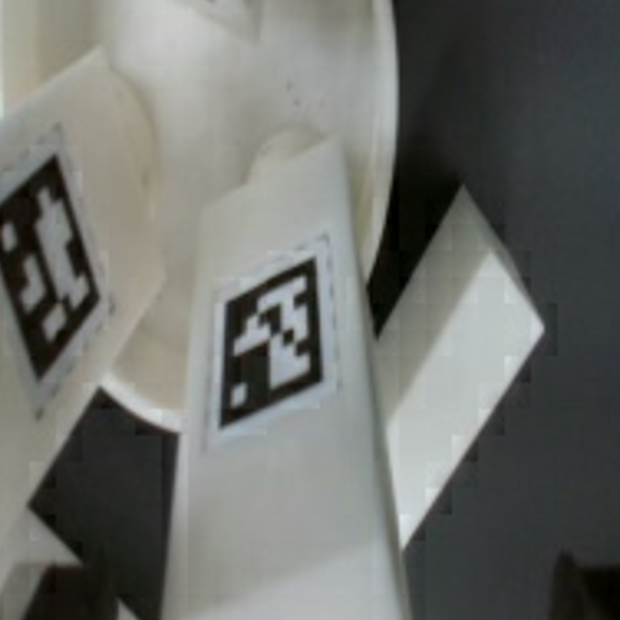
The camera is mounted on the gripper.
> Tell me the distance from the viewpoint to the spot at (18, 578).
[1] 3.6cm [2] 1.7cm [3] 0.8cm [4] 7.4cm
4
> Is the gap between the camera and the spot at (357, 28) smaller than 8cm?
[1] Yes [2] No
2
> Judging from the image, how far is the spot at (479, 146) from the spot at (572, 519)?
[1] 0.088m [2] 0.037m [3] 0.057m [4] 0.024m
1
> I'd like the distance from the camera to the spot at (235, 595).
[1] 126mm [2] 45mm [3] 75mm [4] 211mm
3
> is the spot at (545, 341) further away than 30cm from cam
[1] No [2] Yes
1
